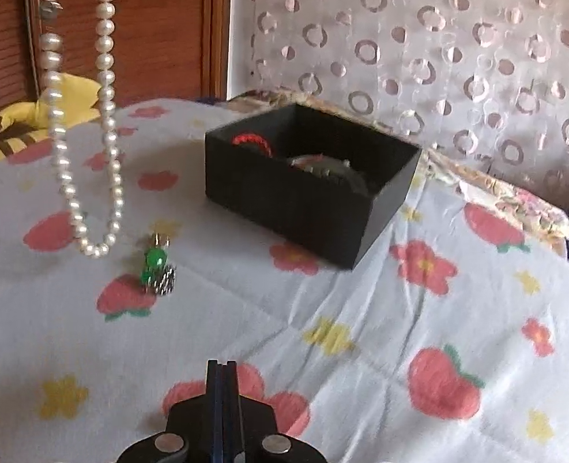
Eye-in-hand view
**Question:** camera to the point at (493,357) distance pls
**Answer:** 185 mm.

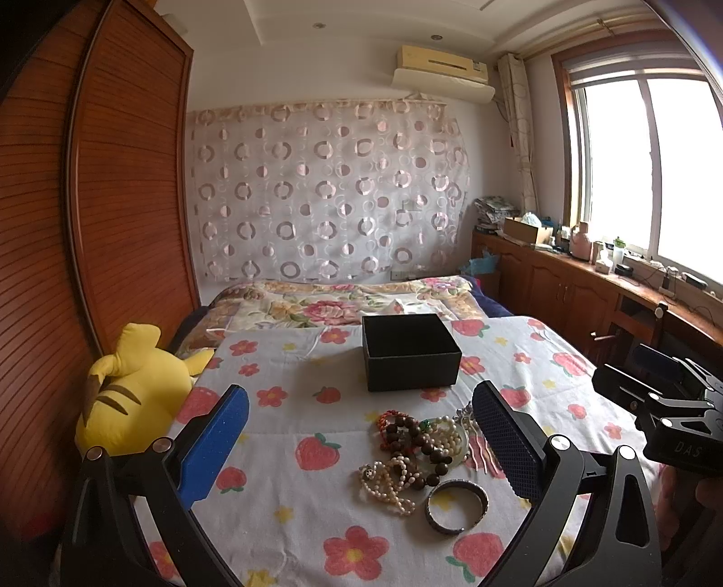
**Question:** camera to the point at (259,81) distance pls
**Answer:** 1549 mm.

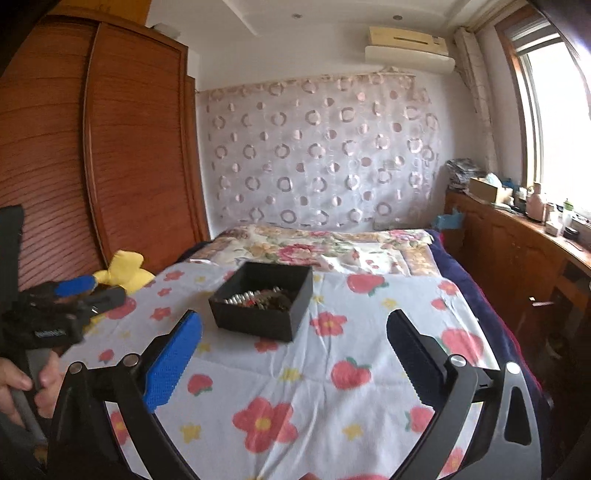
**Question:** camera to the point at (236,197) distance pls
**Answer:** 2244 mm.

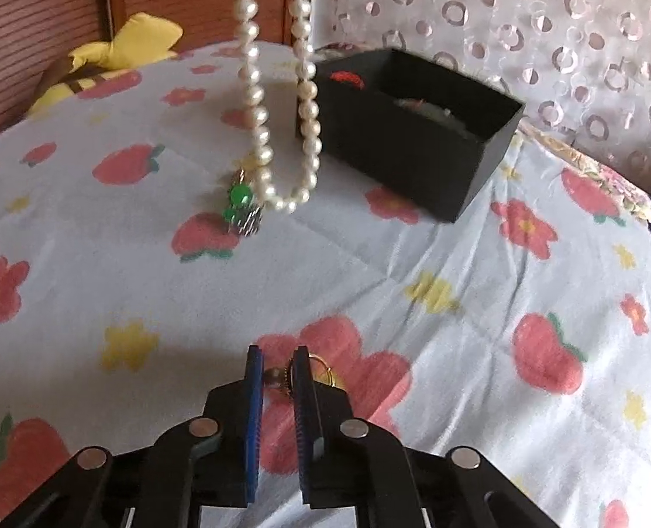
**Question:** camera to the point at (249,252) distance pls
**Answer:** 170 mm.

